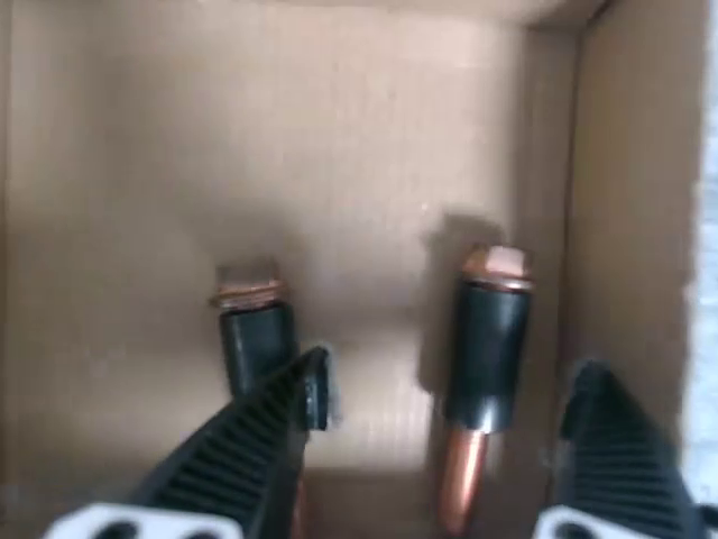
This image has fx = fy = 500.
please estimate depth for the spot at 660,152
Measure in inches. Around 4.1 inches.
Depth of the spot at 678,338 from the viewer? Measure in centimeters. Around 9.7 centimeters.
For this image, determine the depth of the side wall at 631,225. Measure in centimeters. Around 11.2 centimeters.
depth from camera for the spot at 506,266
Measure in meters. Around 0.126 meters.
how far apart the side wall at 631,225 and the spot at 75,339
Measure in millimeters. Around 140 millimeters.
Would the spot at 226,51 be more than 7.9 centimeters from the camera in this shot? Yes.
